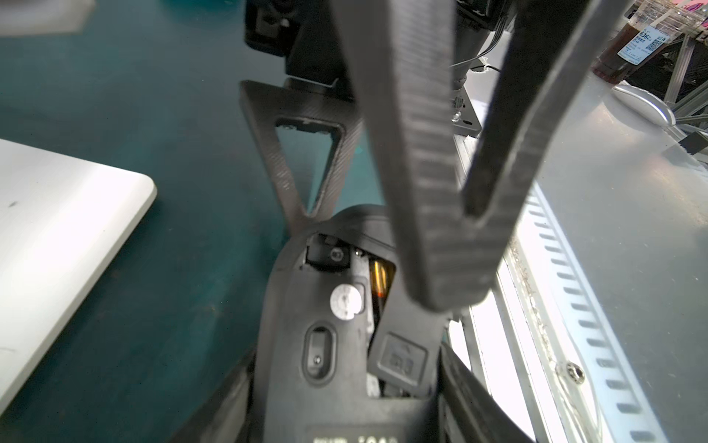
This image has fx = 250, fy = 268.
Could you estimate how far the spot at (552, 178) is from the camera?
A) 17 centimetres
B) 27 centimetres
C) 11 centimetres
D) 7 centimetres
B)
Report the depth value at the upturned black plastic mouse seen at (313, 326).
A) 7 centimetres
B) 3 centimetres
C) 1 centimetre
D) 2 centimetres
A)
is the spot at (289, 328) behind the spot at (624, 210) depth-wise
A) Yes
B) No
B)
